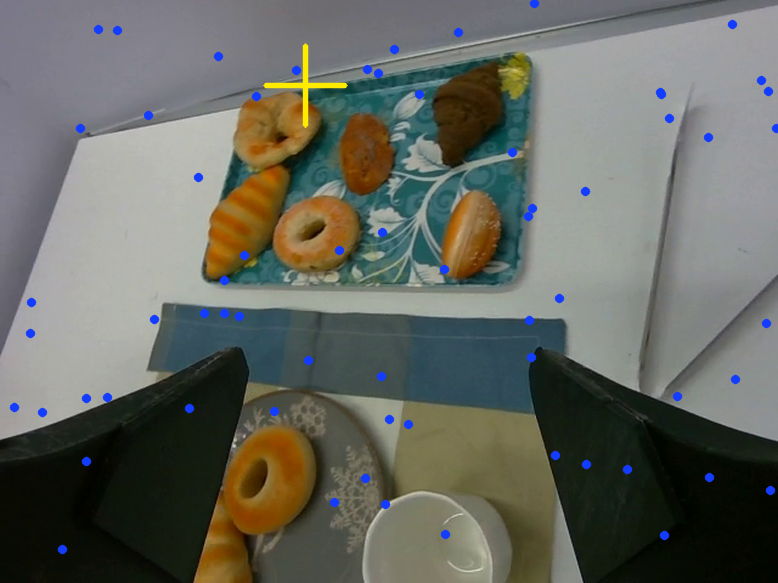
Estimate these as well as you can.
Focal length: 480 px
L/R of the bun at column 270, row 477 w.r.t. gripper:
left
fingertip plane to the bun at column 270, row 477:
0.067 m
